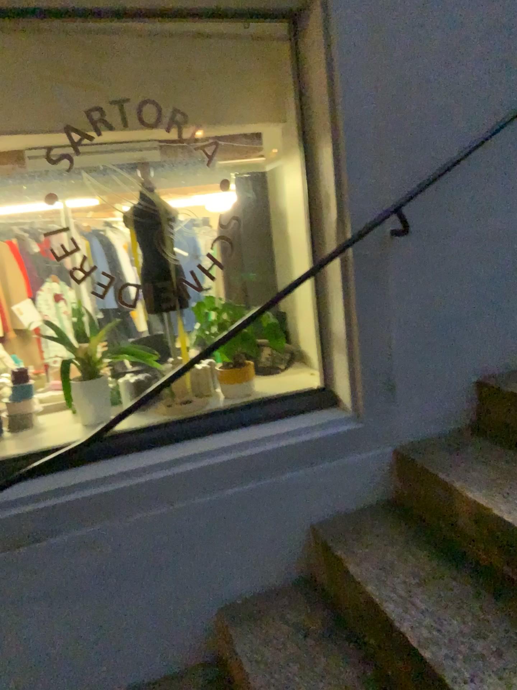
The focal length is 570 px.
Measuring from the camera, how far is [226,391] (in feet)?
6.70

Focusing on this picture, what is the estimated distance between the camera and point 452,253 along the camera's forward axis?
72.4 inches

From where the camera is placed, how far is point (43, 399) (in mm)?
2012

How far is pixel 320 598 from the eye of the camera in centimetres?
173

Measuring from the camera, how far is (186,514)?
166 centimetres

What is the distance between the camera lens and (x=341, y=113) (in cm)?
167

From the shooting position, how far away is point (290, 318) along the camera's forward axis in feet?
7.65

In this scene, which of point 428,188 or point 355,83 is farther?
point 428,188

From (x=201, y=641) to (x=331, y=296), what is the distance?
1222 mm

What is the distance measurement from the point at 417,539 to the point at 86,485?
962 millimetres

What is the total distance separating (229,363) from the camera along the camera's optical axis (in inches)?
81.3

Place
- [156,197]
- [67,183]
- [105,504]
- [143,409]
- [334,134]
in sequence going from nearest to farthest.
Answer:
1. [105,504]
2. [334,134]
3. [156,197]
4. [143,409]
5. [67,183]

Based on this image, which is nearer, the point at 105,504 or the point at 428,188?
the point at 105,504

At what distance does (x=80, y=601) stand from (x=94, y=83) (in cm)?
154

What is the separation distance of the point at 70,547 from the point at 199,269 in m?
0.88

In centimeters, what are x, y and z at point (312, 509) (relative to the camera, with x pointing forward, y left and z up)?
(180, -17, -54)

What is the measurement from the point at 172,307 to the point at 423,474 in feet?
3.07

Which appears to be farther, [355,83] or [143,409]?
[143,409]

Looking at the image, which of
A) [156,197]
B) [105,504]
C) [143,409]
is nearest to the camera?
[105,504]

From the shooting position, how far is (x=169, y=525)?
1.65 metres

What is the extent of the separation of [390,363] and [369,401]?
0.46ft

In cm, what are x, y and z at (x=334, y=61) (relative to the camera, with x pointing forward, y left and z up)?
(165, -22, 79)

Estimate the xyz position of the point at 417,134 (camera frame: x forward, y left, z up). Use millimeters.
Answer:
(1733, -484, 613)
